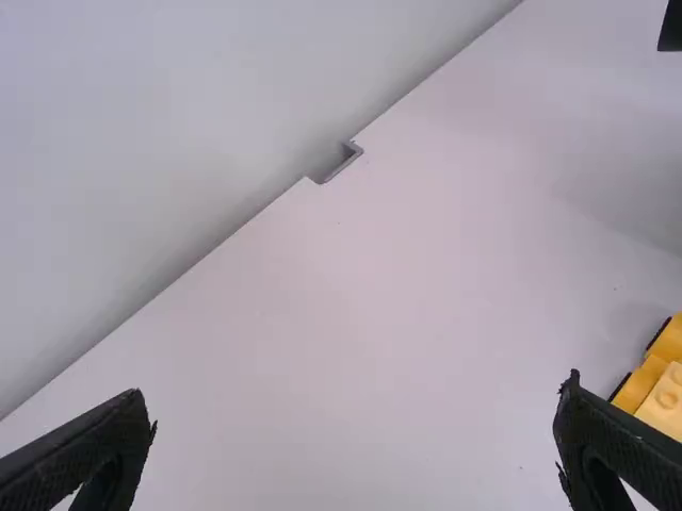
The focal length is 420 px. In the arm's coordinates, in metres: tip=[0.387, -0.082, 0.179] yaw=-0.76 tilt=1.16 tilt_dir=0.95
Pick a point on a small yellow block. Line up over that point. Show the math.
Small yellow block: at (659, 410)
Going straight down, the gripper lands: below the picture
Gap right in the picture ≈ 0.117 m
Gap up in the picture ≈ 0.044 m
Picture right, in the arm's axes = (cos(yaw), sin(yaw)) = (cos(-0.76), sin(-0.76)) = (0.725, -0.689)
Picture up, in the arm's axes = (-sin(yaw), cos(yaw)) = (0.689, 0.725)
Move = gap right × picture right + gap up × picture up = 0.117 × (0.725, -0.689) + 0.044 × (0.689, 0.725) = (0.115, -0.049) m
New position = tip + move = (0.387, -0.082) + (0.115, -0.049) = (0.502, -0.131) m
Length of the move = √(0.115² + (-0.049)²) = 0.125 m
Lined up already (within 0.02 m)? 0.125 ≥ 0.02, so no
